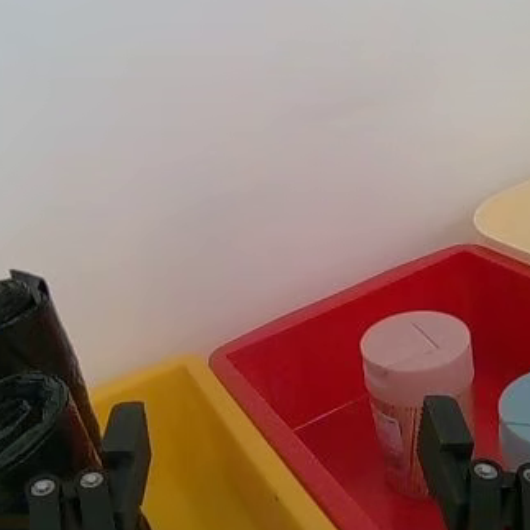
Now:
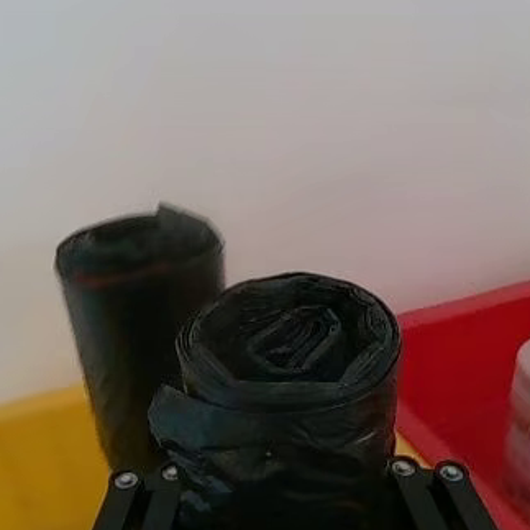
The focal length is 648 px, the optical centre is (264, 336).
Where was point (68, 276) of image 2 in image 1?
out of view
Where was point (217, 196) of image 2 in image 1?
[86, 244]
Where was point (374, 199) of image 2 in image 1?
[238, 219]
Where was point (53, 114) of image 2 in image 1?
out of view
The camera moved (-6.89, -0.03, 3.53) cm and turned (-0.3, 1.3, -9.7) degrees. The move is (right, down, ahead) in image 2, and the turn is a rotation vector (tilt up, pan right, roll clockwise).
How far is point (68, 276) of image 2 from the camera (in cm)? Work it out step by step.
Match in image 1: out of view, so can't triangulate
Depth by eye ≈ 18.6 cm
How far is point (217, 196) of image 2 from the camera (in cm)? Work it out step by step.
Match in image 1: (86, 244)
Lens distortion: small
With the camera's turn undone = (86, 244) rotated by (0.3, -1.3, 9.7) degrees = (89, 210)
Parallax in x = 89 - 217 = -128 px
Pixels from centre = 89 - 264 = -175 px
Depth = (focal length * move right - pixels from centre * move ahead) / parallax = (648 * (-6.89) - (-175) * 3.53) / (-128) = (-4464.72 - (-617.75)) / (-128) = -3846.97 / (-128) = 30.1 cm
